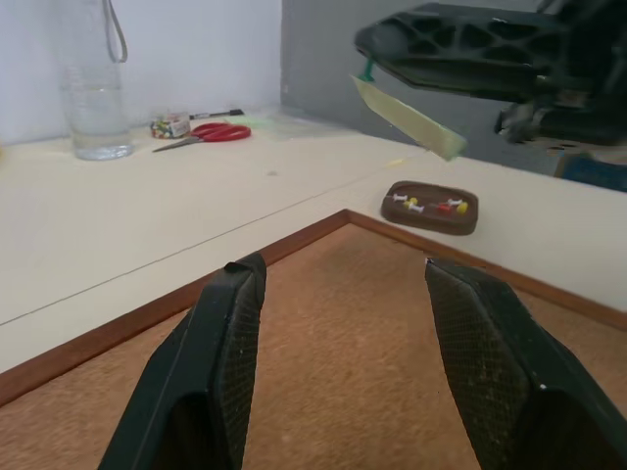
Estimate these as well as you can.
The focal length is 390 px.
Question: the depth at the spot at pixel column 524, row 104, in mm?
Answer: approximately 138 mm

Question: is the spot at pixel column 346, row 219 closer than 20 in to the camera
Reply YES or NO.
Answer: YES

